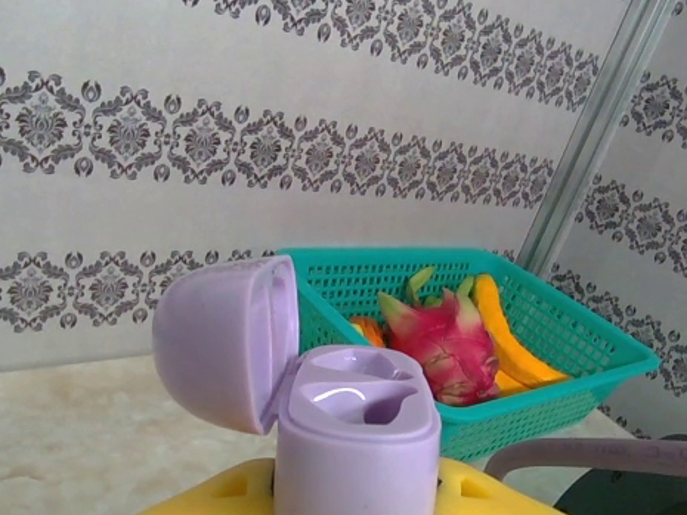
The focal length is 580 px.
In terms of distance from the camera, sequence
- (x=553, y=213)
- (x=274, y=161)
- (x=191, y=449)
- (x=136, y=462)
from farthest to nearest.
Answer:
1. (x=553, y=213)
2. (x=274, y=161)
3. (x=191, y=449)
4. (x=136, y=462)

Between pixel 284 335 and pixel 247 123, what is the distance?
43.3cm

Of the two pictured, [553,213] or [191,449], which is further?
[553,213]

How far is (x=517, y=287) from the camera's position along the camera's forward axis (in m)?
0.73

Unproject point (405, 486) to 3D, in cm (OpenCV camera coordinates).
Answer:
(0.7, 2.6, 6.6)

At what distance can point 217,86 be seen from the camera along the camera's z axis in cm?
46.6

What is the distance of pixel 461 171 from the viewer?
26.77 inches

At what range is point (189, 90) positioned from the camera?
454mm

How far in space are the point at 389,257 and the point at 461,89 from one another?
19.5cm

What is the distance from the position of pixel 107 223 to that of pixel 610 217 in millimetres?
612

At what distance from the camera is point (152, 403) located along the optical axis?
0.48m

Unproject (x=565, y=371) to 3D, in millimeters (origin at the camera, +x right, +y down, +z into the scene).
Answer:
(253, 130, 656)

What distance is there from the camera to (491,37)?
0.61 meters

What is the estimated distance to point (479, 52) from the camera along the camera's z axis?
0.61 meters

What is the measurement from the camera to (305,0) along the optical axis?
47.6cm

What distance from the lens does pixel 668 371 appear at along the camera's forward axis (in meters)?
0.70

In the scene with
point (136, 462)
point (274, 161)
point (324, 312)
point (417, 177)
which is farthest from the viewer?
point (417, 177)

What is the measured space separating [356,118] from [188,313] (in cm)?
50.1

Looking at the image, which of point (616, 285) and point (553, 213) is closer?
point (616, 285)

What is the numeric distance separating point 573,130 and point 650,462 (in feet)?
2.34

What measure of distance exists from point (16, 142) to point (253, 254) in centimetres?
22.4

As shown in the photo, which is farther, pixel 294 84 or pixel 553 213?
pixel 553 213

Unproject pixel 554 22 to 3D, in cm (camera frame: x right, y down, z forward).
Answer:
(23.4, -26.0, 65.1)
